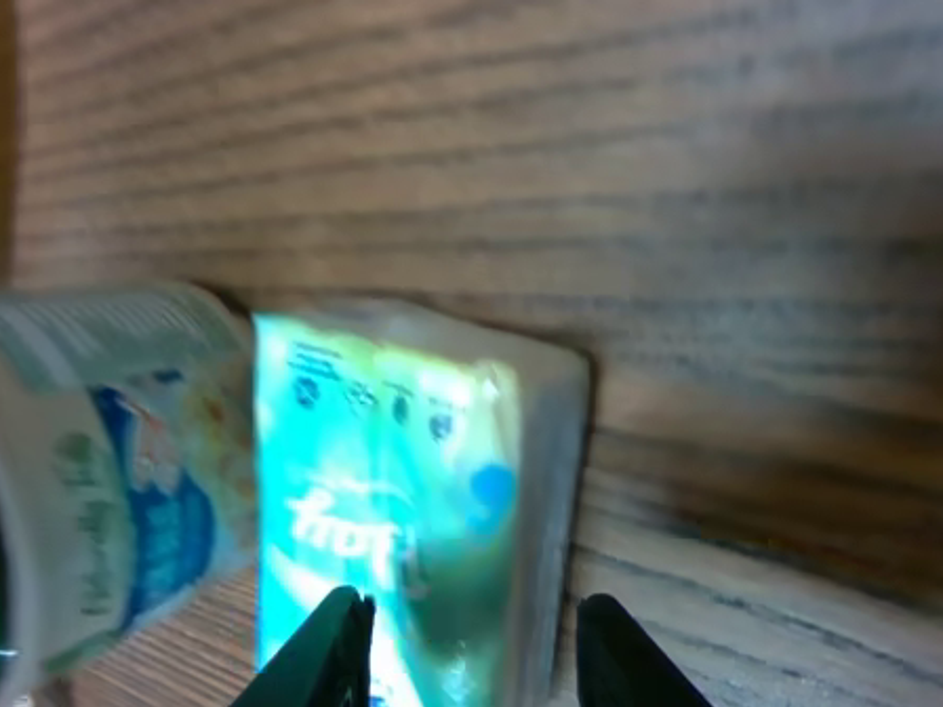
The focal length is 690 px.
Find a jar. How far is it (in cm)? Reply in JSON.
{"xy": [43, 474], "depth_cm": 9.3}
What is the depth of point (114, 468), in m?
0.102
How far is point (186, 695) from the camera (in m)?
0.181
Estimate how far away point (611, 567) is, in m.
0.116
